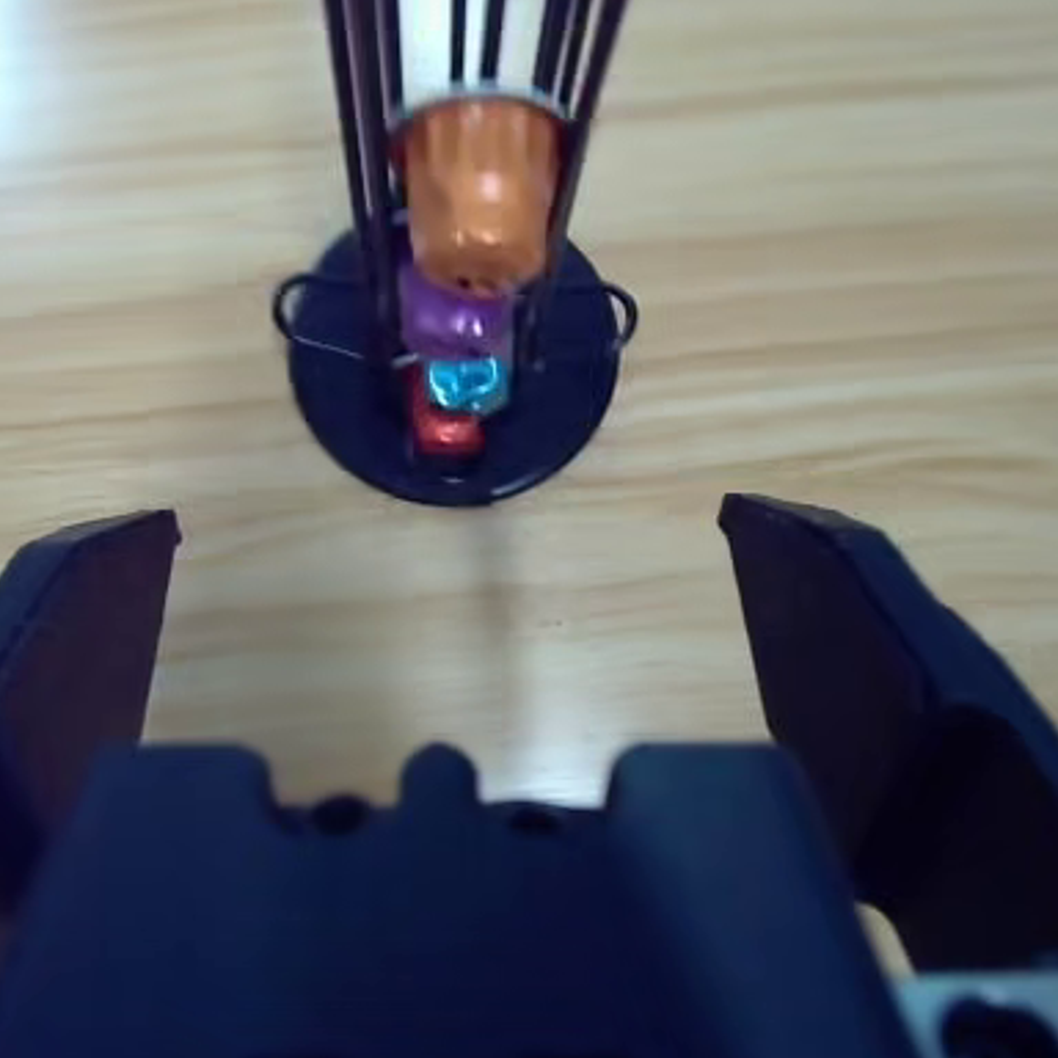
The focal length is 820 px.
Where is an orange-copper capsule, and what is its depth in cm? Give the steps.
Pixel: (478, 155)
Edge pixels: (406, 194), (552, 194)
Apparent size = 552 - 406 = 146 px
Real size ~ 2.6 cm
Distance = focal length * real size / apparent size = 820 * 2.6 / 146 = 14.6 cm
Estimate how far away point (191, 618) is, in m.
0.257
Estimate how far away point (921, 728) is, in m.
0.075
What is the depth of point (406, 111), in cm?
14.5
